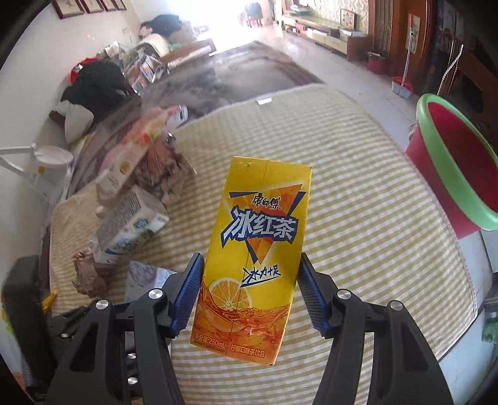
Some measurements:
[request] Is the 100 mm opening of the gripper wide enough for the yellow iced-tea carton seen at <246, 294>?
[reply] Yes.
[request] Which vertical direction in the image is the yellow iced-tea carton seen at <246, 294> from the striped cloth seen at <379, 232>? Answer up or down.
[reply] Down.
[request] If the robot picked up the striped cloth seen at <379, 232>, which horizontal direction would it need to carry it to reach the yellow iced-tea carton seen at <246, 294>?
[reply] Left.
